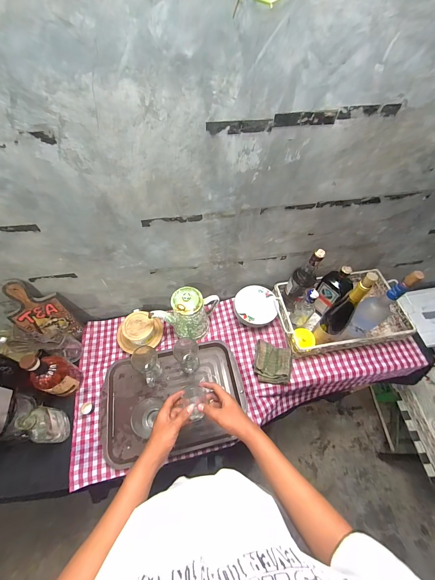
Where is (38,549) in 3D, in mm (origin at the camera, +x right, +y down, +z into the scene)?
(-826, 1199, 1106)

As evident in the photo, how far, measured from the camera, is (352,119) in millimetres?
458

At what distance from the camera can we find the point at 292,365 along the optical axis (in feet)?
2.609

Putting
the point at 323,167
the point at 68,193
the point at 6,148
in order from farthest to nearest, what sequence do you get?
1. the point at 323,167
2. the point at 68,193
3. the point at 6,148

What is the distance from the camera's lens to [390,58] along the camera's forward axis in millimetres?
386

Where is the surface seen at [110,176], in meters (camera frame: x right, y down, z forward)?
(-0.211, -0.225, 0.472)

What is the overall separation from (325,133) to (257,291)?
0.512m

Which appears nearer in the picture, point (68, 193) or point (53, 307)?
point (68, 193)

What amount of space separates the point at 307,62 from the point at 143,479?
745 mm

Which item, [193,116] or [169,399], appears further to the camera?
[169,399]

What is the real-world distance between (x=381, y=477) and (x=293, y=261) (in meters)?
1.365

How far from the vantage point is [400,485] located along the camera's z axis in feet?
4.226

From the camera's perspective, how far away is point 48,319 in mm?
771

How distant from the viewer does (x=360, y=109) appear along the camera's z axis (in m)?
0.446

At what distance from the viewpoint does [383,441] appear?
135.4cm

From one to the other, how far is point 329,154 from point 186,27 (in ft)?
1.138

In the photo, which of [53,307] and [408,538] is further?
[408,538]

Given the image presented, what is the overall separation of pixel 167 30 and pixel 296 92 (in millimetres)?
219

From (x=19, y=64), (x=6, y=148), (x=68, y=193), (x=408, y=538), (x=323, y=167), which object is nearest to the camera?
(x=19, y=64)

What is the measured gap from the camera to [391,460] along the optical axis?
1.338 metres

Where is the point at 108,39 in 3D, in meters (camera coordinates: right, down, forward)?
(-0.145, -0.334, 0.319)

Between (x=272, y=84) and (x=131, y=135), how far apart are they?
0.820 feet

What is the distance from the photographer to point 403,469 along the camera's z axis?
1.321m
